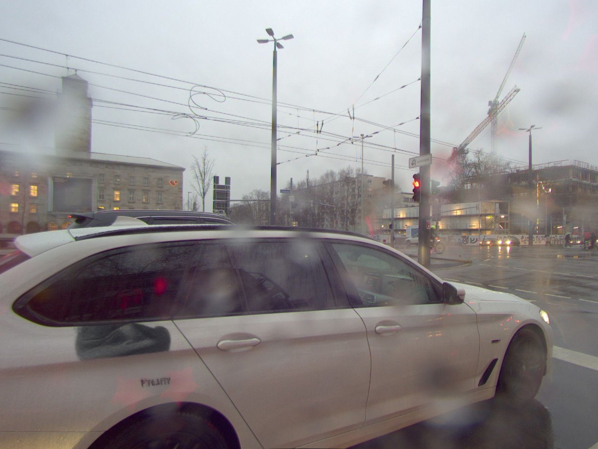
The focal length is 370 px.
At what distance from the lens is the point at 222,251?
2.10 metres

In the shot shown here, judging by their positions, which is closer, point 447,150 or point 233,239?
point 233,239

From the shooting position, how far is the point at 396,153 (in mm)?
14991

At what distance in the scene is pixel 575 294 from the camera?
316 inches

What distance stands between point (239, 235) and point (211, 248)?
171mm

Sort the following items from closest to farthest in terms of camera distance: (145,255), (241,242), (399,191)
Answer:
(145,255)
(241,242)
(399,191)

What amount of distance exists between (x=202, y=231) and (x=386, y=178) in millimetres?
13777

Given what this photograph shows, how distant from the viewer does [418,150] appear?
1455 centimetres

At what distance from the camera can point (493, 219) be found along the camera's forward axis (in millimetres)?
73695

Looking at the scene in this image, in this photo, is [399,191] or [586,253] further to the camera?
[586,253]

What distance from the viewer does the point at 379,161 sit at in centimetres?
1526

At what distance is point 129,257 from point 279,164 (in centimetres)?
2167

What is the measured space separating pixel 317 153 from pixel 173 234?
2174 centimetres

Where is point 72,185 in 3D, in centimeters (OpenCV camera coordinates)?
(-2864, -481, 4777)

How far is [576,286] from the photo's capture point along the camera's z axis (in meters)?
9.09

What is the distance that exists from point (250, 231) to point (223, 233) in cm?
16

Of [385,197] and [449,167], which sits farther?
[385,197]

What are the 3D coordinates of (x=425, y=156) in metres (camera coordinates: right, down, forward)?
(4.94, -2.53, 14.26)

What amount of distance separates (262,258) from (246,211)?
0.29 m

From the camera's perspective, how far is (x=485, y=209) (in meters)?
74.6

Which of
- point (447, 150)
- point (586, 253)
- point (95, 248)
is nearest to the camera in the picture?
point (95, 248)

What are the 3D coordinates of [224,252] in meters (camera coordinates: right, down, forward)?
(-0.42, 0.15, 2.10)

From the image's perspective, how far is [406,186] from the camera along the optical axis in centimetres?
1501
